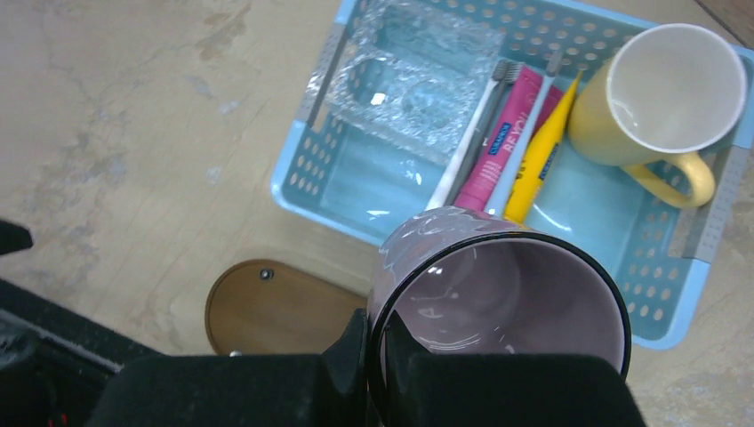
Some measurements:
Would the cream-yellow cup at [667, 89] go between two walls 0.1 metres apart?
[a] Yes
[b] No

[a]

